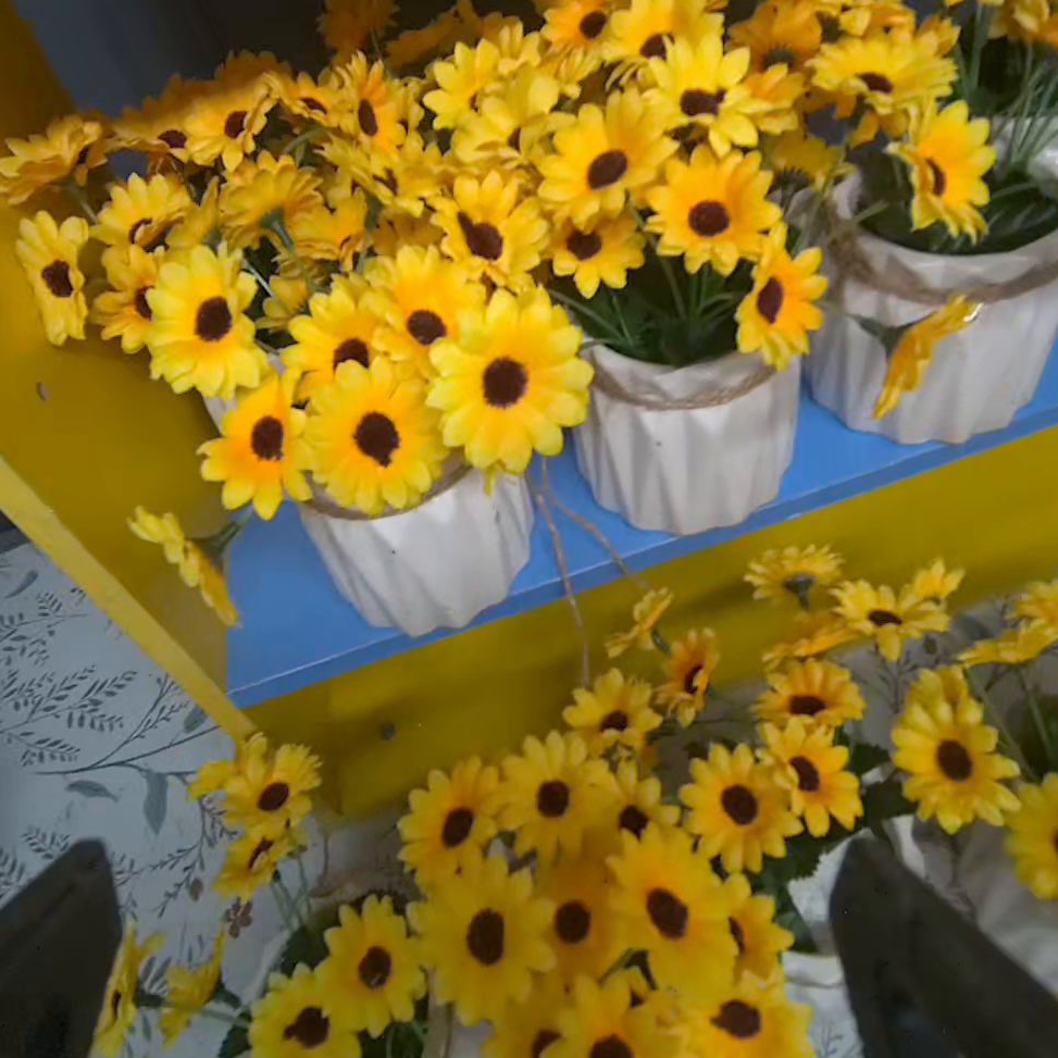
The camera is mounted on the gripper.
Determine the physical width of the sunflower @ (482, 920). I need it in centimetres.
about 3.4 centimetres

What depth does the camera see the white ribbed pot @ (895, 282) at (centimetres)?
about 25.7 centimetres

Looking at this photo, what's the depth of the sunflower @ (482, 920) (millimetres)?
about 196 millimetres

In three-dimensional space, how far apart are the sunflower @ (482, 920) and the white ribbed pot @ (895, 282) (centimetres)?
about 23.6 centimetres

